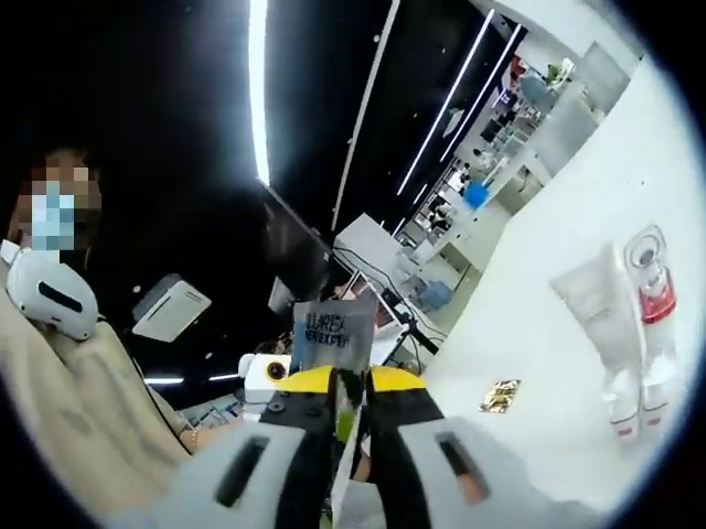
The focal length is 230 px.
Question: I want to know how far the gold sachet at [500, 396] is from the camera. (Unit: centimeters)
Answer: Depth: 27.6 centimeters.

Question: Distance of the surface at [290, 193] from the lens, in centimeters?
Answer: 301.6 centimeters or so.

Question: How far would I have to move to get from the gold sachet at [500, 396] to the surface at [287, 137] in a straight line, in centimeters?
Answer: Roughly 264.8 centimeters.

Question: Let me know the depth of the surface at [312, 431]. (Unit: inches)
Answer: Roughly 2.5 inches.

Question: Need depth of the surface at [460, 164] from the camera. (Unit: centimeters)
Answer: Looks like 493.9 centimeters.

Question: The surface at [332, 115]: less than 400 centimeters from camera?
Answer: yes

